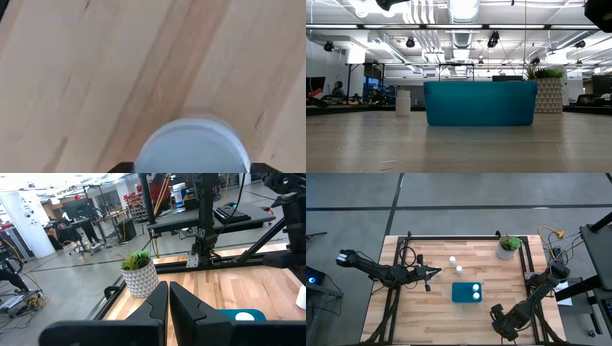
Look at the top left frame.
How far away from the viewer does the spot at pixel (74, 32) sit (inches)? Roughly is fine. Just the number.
7
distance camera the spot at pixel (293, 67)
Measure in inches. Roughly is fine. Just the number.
7
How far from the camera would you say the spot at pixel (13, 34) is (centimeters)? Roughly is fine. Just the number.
18
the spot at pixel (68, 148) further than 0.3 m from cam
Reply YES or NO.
NO
